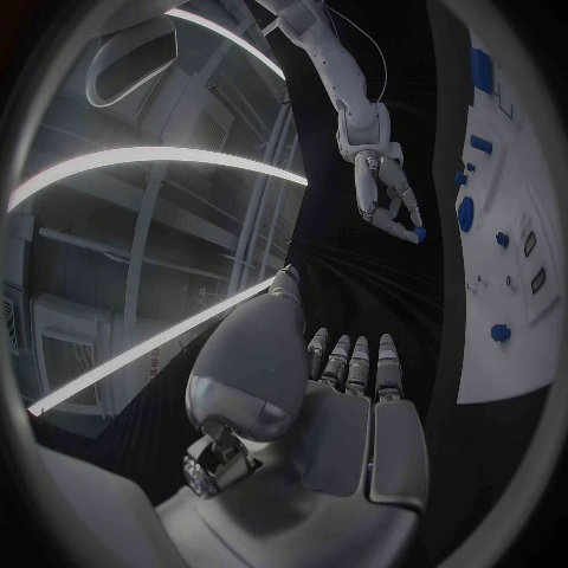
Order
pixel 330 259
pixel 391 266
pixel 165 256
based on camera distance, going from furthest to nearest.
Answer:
pixel 165 256
pixel 330 259
pixel 391 266

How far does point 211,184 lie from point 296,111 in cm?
139.1

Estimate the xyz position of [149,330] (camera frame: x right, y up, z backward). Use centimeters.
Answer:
(-189.7, -50.9, -168.4)

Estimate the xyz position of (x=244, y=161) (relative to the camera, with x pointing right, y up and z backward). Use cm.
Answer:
(-44.7, 104.7, -145.7)

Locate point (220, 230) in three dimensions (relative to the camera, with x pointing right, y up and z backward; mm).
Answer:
(-948, 632, -2119)

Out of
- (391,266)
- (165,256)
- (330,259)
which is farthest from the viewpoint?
(165,256)

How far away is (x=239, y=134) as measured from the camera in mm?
2065

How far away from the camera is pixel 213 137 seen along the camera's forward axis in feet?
5.92

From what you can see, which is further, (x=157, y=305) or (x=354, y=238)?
(x=157, y=305)

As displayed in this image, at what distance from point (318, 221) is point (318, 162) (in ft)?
1.55

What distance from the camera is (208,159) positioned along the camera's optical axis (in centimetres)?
120.2

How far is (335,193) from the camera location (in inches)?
55.09

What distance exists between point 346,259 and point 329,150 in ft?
2.62

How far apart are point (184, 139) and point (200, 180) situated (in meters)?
0.55

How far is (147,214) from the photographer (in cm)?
128.3

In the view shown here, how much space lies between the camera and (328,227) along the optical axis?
1.37m

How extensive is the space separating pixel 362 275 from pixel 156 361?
272.8cm

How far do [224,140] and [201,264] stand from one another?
1.56 meters

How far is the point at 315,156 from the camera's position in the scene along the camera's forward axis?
1.33 metres

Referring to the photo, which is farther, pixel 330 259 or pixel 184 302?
pixel 184 302

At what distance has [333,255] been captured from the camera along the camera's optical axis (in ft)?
4.14

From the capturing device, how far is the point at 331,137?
110.0 cm

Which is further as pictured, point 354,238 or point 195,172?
point 195,172
